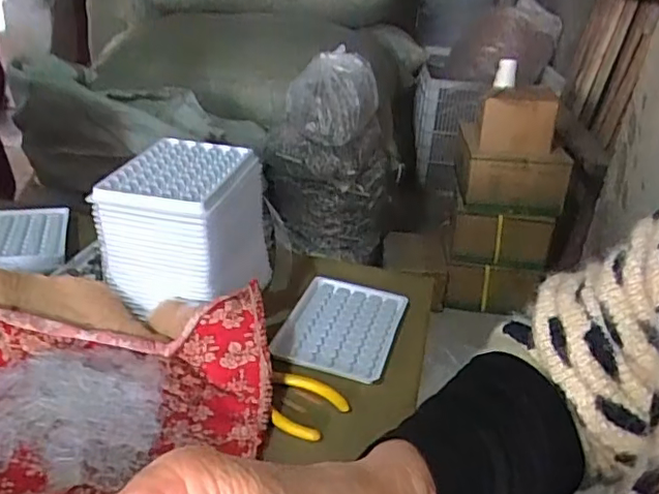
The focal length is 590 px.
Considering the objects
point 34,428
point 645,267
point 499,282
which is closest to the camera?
point 645,267

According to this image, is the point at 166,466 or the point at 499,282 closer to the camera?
the point at 166,466

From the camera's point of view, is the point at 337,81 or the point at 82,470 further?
the point at 337,81

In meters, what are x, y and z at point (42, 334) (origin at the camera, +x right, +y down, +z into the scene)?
(-0.215, 0.066, 0.441)

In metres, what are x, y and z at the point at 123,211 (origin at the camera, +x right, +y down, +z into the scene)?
(-0.153, -0.027, 0.438)

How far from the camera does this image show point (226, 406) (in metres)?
0.42

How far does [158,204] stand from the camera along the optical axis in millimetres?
426

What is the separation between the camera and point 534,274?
6.286ft

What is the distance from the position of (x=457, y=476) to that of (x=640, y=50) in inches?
79.42

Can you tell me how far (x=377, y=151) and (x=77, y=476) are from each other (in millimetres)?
1628

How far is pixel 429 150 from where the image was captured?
2788 mm

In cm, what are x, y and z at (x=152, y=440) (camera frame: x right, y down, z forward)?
(-11.6, 12.7, 38.7)

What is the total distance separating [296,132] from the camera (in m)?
1.78

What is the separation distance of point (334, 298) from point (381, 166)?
1.40 m

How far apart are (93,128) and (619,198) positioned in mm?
1326

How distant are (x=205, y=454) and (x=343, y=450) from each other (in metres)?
0.23

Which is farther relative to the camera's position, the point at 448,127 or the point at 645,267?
the point at 448,127

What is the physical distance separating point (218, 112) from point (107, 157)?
2.443 ft

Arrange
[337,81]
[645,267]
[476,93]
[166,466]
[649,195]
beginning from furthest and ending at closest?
[476,93] → [337,81] → [649,195] → [645,267] → [166,466]

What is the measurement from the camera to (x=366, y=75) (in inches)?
66.58

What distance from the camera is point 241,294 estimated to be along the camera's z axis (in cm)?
45.7

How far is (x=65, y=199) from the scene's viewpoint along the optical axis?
5.792 feet

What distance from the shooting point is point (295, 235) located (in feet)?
6.04
